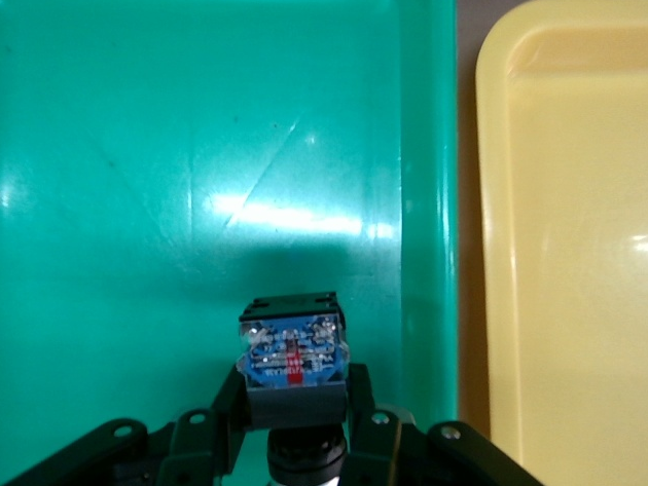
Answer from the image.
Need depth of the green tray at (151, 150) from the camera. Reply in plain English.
Roughly 7.8 in.

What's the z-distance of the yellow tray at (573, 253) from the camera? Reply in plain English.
It's about 8.2 in away.

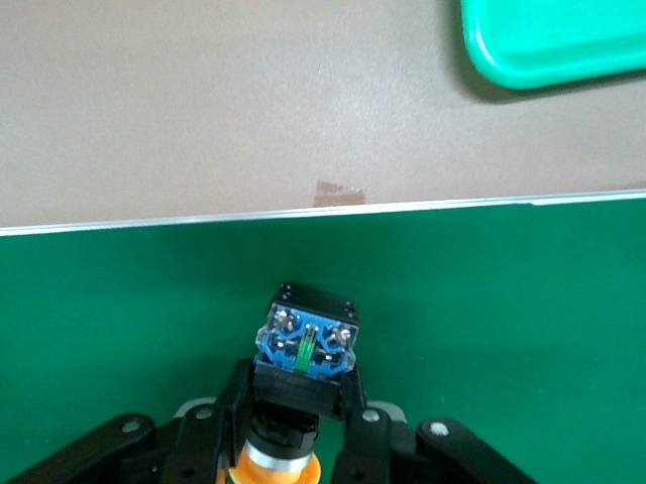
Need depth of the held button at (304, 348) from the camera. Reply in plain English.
Roughly 5.6 in.

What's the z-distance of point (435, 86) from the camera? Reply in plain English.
It's about 8.6 in away.

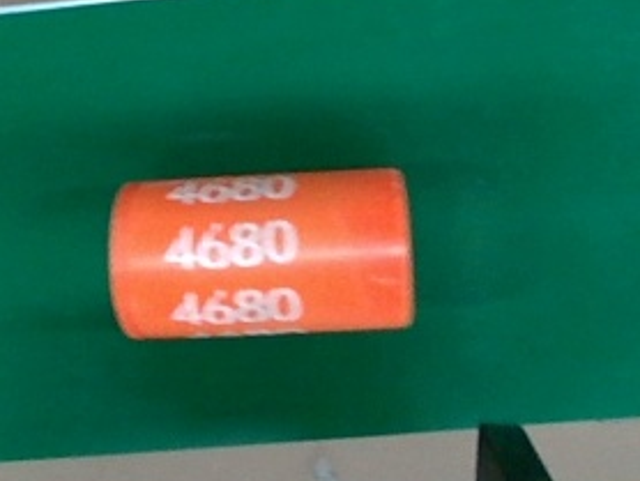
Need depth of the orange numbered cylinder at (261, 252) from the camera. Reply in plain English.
Roughly 7.4 in.

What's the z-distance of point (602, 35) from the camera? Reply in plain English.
It's about 10.3 in away.

